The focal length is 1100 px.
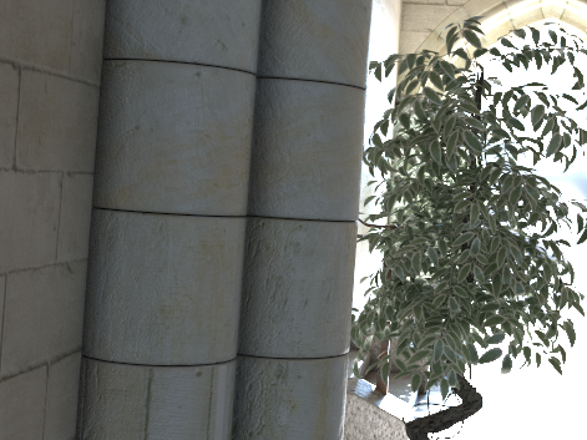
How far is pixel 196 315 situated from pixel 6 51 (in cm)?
52

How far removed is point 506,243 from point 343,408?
42.7 inches

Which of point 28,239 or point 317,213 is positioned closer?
point 28,239

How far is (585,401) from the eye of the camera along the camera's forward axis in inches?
239

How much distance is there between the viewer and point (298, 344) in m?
1.85

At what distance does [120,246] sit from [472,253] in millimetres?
1397

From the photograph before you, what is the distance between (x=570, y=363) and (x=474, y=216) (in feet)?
16.2

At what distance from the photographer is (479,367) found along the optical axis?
279 inches

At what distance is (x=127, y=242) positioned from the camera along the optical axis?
1712 millimetres

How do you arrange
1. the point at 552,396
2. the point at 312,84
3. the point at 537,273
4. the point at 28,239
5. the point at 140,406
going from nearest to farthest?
the point at 28,239 < the point at 140,406 < the point at 312,84 < the point at 537,273 < the point at 552,396

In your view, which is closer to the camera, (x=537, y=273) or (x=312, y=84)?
(x=312, y=84)

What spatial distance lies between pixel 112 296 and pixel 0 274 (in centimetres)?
29

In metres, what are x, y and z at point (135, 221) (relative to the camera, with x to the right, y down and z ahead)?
(-0.24, 0.00, 1.71)

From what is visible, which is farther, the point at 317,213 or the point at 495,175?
the point at 495,175

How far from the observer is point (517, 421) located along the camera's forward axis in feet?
17.8

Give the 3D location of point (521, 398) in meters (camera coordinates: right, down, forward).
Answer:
(1.27, 0.99, 6.08)

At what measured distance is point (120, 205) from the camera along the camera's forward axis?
1717mm

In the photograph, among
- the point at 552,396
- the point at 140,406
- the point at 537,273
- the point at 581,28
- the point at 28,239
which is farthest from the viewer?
the point at 581,28

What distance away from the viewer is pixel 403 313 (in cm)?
309

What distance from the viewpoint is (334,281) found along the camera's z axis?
1.88 meters

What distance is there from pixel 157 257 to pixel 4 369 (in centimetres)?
31

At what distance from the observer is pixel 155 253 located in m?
1.71

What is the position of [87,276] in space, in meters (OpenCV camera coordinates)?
(-0.32, 0.09, 1.76)
